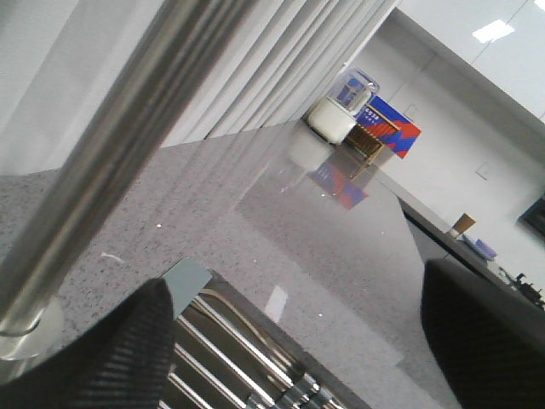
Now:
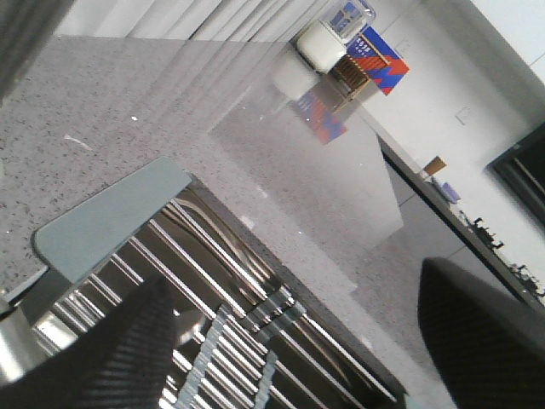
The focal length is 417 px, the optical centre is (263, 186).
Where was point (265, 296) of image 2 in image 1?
[291, 384]
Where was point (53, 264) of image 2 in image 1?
hidden
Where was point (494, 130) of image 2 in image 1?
[518, 182]
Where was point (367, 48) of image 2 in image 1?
[376, 116]
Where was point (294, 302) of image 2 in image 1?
[319, 388]
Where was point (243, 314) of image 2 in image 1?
[272, 403]
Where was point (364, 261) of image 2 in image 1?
[390, 336]
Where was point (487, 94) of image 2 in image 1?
[504, 147]
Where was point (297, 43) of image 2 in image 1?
[308, 119]
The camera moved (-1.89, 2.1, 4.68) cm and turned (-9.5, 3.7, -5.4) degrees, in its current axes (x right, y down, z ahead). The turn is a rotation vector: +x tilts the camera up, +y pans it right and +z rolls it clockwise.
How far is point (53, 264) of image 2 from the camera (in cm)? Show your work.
Match in image 1: hidden, so can't triangulate
Depth ≈ 23.0 cm
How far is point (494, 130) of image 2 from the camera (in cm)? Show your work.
Match in image 1: (518, 182)
Lens distortion: small
Without the rotation = (518, 182) rotated by (9.5, -3.7, 5.4) degrees = (487, 136)
Disparity in x = 487 - 494 = -7 px, too small to triangulate
Depth ≈ 255.7 cm
